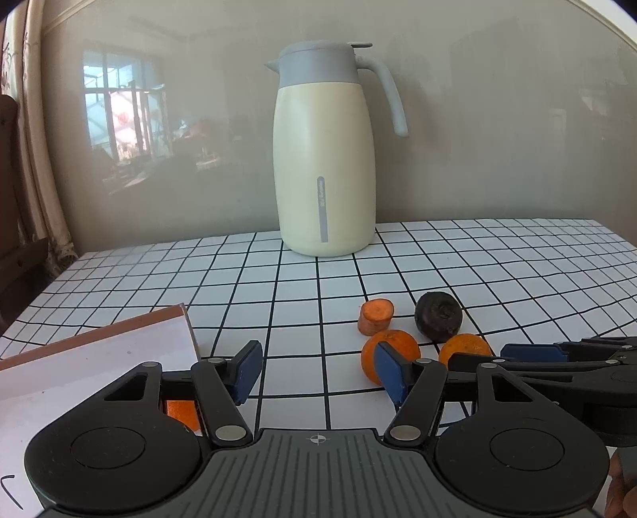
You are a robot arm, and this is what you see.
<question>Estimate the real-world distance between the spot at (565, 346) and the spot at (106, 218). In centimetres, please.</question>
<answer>roughly 68.6 centimetres</answer>
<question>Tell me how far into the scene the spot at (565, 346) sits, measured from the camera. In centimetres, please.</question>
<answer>Approximately 13.8 centimetres.</answer>
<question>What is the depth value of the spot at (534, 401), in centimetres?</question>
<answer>6.3 centimetres, roughly.</answer>
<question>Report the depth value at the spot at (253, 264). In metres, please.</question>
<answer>The depth is 0.371 metres.</answer>
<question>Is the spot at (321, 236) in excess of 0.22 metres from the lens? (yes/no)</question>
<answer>Yes</answer>
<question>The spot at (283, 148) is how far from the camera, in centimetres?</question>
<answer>32.6 centimetres from the camera.</answer>
